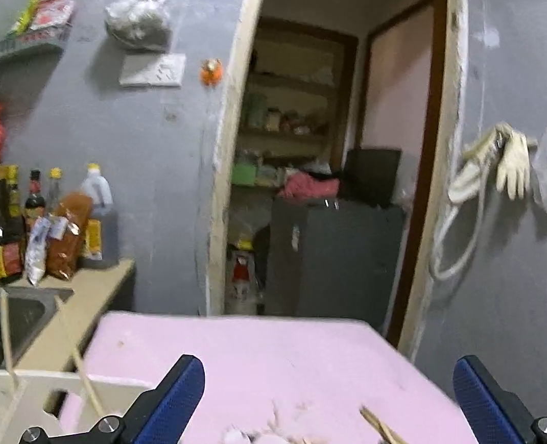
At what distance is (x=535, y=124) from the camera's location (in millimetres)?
664

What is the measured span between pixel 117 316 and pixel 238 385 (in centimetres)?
26.1

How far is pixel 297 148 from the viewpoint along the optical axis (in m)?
2.121

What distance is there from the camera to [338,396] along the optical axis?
33.1 cm

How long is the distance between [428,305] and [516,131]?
69.4cm

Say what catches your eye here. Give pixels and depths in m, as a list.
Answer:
- pink flowered bench (273,361): 0.398 m

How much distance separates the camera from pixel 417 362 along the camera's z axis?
1.036 meters

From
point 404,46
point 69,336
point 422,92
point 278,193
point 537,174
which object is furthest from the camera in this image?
point 278,193

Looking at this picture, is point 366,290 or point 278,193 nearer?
point 366,290

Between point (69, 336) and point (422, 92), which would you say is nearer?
point (69, 336)

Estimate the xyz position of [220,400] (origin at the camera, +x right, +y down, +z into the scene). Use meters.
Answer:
(-0.067, 0.198, 0.311)

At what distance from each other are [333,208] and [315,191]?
61.6 centimetres

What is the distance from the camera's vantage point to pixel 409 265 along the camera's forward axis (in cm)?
107.2

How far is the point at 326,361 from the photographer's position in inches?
16.04

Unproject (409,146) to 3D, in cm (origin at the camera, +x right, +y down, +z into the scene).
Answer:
(63.0, -38.2, 137.4)

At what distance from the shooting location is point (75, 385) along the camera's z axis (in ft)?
0.525

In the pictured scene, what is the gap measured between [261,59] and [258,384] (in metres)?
2.109

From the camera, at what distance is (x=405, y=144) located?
1.414 metres
